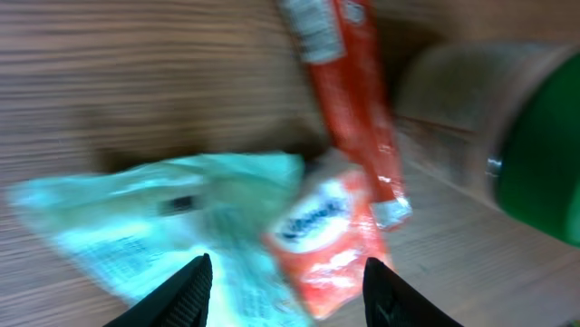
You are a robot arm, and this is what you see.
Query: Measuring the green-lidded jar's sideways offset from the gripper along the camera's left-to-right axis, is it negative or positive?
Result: Positive.
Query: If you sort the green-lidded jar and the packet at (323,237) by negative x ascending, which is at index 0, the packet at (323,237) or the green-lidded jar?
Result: The green-lidded jar.
